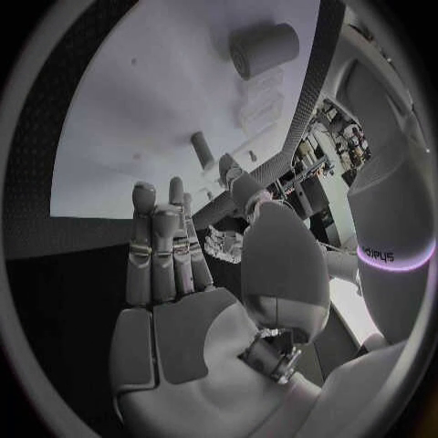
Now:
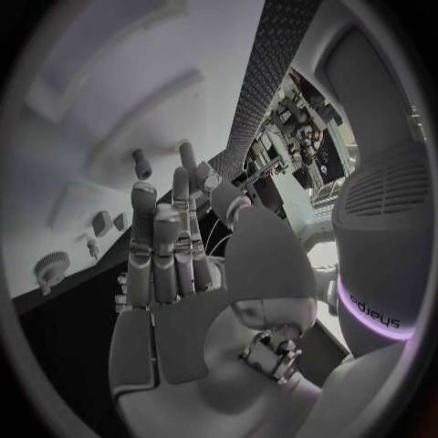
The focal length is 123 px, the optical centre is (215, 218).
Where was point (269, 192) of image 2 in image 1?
[316, 192]
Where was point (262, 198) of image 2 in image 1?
[308, 197]
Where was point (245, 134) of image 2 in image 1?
[292, 141]
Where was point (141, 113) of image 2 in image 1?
[257, 137]
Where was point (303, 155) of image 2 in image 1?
[352, 156]
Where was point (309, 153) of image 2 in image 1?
[358, 154]
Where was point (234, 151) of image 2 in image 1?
[286, 152]
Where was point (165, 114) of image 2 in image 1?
[263, 138]
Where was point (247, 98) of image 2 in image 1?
[294, 124]
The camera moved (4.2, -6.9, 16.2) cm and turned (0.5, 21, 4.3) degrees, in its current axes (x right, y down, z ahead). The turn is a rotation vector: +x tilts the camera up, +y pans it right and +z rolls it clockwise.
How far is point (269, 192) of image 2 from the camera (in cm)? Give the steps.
Match in image 1: (316, 192)
Lens distortion: too large to triangulate
Depth ≈ 128.6 cm
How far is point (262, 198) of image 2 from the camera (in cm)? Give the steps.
Match in image 1: (308, 197)
Lens distortion: too large to triangulate
Depth ≈ 129.8 cm
